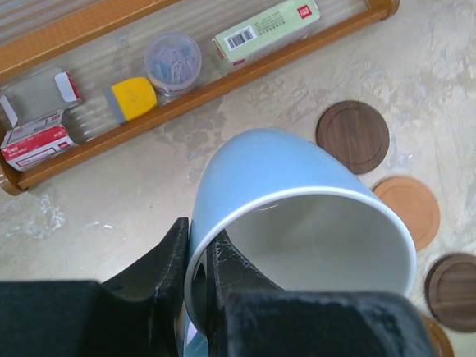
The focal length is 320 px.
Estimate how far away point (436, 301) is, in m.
0.366
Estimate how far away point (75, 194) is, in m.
0.368
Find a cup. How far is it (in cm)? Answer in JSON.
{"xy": [295, 184], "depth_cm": 10.0}
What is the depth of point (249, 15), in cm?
39.7
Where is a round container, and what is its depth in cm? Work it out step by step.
Position in the image: (173, 57)
Edge pixels: (152, 41), (194, 83)
Size in pixels = sqrt((194 - 152)^2 + (83 - 41)^2) = 59 px
Physical size ≈ 6.1 cm
Depth = focal length * physical size / size in pixels = 320 * 6.1 / 59 = 33.1 cm
